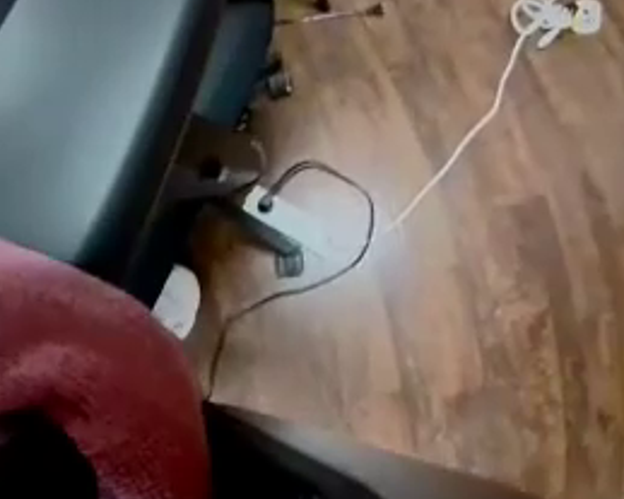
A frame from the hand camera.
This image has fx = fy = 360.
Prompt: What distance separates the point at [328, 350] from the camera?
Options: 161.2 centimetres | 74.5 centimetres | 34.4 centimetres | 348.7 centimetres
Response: 74.5 centimetres

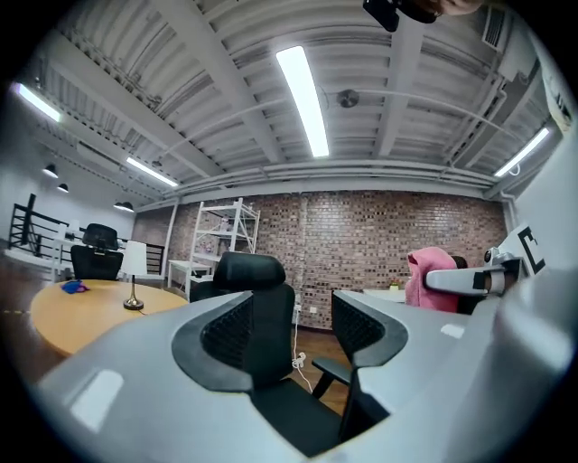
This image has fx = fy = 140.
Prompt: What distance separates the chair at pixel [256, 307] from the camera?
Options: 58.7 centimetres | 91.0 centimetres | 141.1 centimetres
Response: 58.7 centimetres

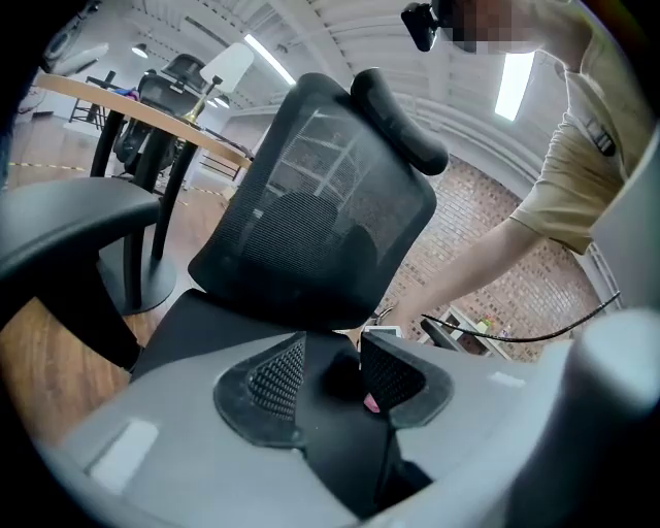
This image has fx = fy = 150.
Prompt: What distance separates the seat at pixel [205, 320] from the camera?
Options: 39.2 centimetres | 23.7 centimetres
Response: 23.7 centimetres

